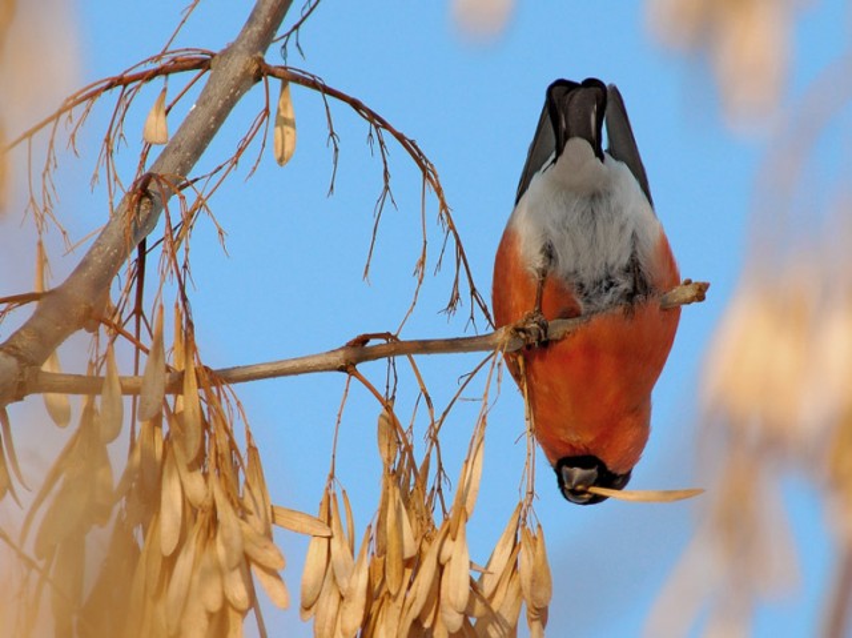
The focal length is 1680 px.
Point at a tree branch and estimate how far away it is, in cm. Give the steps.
Location: (345, 354)
Edge pixels: (25, 392), (702, 296)
Apparent span = √((702 - 25)² + (392 - 296)²) = 684 px
True span ≈ 20.1 cm
Depth = focal length × true span / apparent span = 1680 × 20.1 / 684 = 49.4 cm
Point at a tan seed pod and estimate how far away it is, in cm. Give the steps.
Location: (191, 406)
Edge pixels: (189, 334), (192, 460)
Apparent span = √((192 - 189)² + (460 - 334)²) = 126 px
True span ≈ 3.4 cm
Depth = focal length × true span / apparent span = 1680 × 3.4 / 126 = 45.3 cm
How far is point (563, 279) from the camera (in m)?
0.698
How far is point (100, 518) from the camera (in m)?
0.439
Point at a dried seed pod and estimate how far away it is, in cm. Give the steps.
Location: (316, 562)
Edge pixels: (304, 618), (326, 492)
Apparent span = √((326 - 304)² + (618 - 492)²) = 128 px
True span ≈ 3.7 cm
Depth = focal length × true span / apparent span = 1680 × 3.7 / 128 = 48.6 cm
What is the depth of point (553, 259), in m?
0.705
